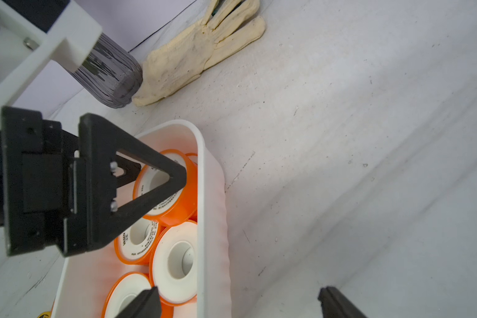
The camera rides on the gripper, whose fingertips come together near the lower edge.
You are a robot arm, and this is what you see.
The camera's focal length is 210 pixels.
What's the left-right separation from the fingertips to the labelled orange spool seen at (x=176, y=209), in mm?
Left by 56 millimetres
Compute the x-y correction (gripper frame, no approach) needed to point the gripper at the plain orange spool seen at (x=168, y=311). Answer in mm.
Left by 67 millimetres / down by 110 millimetres
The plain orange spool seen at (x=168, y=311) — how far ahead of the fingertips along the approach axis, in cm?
Approx. 7 centimetres
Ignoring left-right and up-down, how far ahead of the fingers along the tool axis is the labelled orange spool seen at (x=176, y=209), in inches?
Approx. 4 inches
